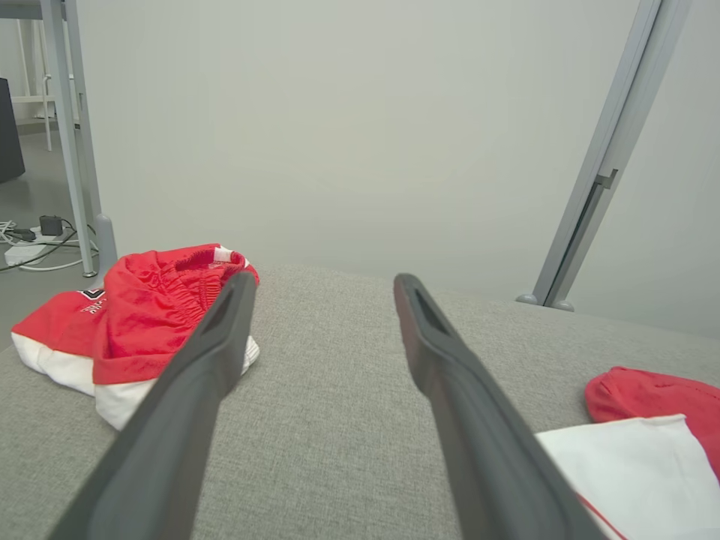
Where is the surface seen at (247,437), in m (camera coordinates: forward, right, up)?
(0.229, -0.071, -0.106)

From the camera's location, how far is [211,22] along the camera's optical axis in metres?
0.612

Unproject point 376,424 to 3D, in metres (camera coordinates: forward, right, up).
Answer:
(0.252, 0.011, -0.105)

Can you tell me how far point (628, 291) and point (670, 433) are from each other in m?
0.588

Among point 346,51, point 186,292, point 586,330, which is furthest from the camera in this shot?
point 346,51

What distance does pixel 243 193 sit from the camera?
0.742 m

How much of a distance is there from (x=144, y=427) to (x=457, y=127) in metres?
0.674

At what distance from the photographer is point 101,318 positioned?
264 mm

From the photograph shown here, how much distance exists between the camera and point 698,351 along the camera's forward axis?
0.411m

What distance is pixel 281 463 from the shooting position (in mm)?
217

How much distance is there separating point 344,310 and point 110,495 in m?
0.327

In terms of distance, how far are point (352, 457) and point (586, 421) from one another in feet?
0.591

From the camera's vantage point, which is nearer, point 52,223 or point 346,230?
point 346,230

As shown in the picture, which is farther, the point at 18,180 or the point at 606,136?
the point at 18,180

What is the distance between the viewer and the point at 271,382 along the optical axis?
27.2cm

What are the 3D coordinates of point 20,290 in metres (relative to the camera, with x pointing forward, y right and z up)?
(0.908, -0.915, -0.057)

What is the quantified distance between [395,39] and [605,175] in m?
0.427

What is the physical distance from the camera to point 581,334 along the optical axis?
0.402 metres

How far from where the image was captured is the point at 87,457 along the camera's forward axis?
0.202 meters

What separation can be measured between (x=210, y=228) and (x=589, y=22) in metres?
0.773

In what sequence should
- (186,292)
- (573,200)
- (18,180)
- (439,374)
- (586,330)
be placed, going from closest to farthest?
(439,374) < (186,292) < (586,330) < (573,200) < (18,180)

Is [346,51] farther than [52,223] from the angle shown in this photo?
No

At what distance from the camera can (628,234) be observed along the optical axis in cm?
68.1
